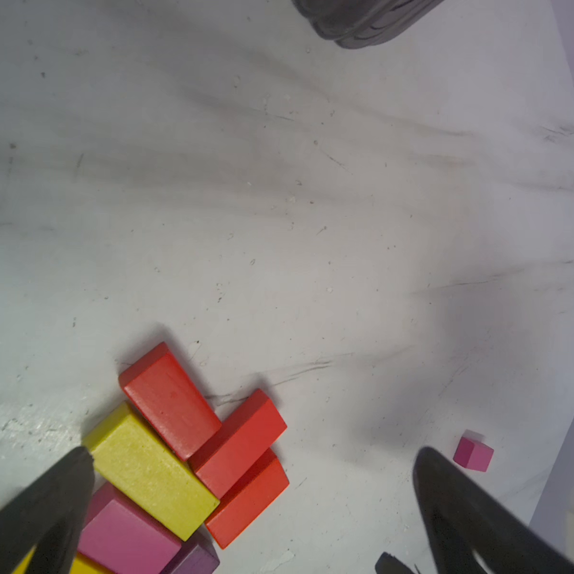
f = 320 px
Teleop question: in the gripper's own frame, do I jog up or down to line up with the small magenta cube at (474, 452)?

down

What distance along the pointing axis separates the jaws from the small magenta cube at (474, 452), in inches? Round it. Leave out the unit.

7

